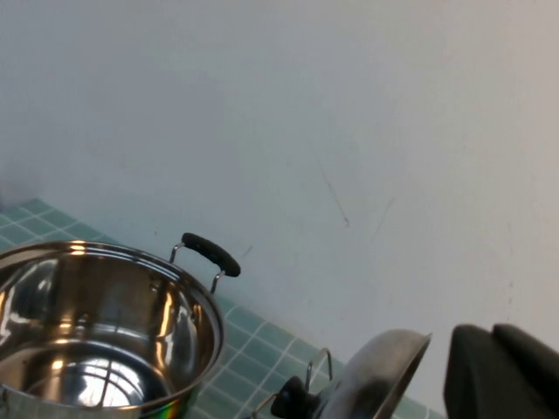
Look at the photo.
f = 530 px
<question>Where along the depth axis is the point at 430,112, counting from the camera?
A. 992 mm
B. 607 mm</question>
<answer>B</answer>
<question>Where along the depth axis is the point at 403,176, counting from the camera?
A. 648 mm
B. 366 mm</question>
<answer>A</answer>
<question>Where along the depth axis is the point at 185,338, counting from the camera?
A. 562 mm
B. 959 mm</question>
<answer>A</answer>
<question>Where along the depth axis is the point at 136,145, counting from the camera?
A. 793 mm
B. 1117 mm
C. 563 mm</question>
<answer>A</answer>
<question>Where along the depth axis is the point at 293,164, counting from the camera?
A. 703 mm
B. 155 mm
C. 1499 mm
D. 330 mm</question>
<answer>A</answer>
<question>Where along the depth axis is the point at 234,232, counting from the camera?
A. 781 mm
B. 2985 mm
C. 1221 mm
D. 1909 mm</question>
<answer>A</answer>
